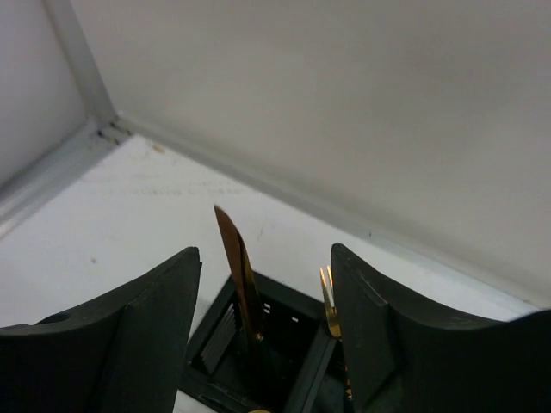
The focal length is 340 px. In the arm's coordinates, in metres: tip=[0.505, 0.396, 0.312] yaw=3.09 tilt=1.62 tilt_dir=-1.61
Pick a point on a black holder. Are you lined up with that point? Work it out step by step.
Black holder: pixel (209, 359)
Where the gripper would land if lowered straight down: (257, 404)
Gap right in the image ≈ -0.042 m
Gap up in the image ≈ 0.011 m
Image right, in the arm's axes = (cos(yaw), sin(yaw)) = (cos(3.09), sin(3.09)) = (-0.999, 0.052)
Image up, in the arm's axes = (-sin(yaw), cos(yaw)) = (-0.052, -0.999)
Move = gap right · image right + gap up · image up = -0.042 · (-0.999, 0.052) + 0.011 · (-0.052, -0.999) = (0.041, -0.013) m
Target = tip + move = (0.505, 0.396) + (0.041, -0.013) = (0.546, 0.383) m
Distance to move = √(0.041² + (-0.013)²) = 0.043 m
Lined up (within 0.02 m)? 0.043 ≥ 0.02, so no
